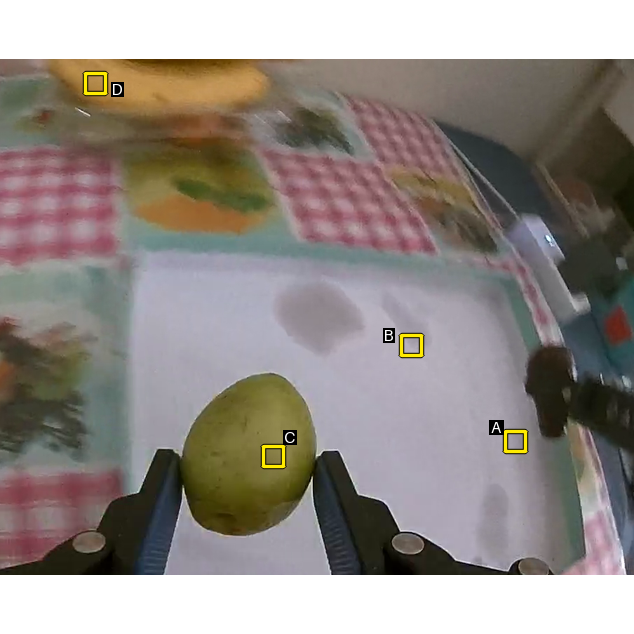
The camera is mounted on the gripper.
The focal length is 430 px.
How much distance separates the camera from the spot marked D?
The spot marked D appears at a camera distance of 22.7 centimetres.
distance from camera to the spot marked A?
The depth at the spot marked A is 29.7 centimetres.
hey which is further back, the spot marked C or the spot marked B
Out of the spot marked C and the spot marked B, the one further from the camera is the spot marked B.
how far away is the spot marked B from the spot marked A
The Euclidean distance from the spot marked A to the spot marked B measures 11.5 centimetres.
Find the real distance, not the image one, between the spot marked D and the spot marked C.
The 3D distance between the spot marked D and the spot marked C comes to 26.4 centimetres.
